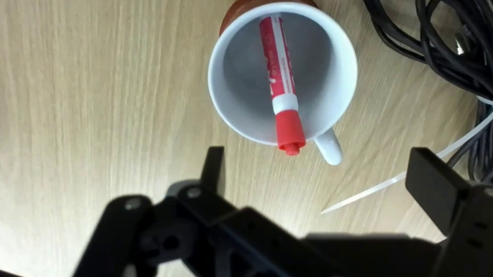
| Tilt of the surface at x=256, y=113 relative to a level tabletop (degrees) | 83 |
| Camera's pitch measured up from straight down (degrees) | 30 |
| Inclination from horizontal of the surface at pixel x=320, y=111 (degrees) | 80 |
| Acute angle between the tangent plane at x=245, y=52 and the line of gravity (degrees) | 60 |
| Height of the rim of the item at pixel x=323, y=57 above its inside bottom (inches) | 3.4 |
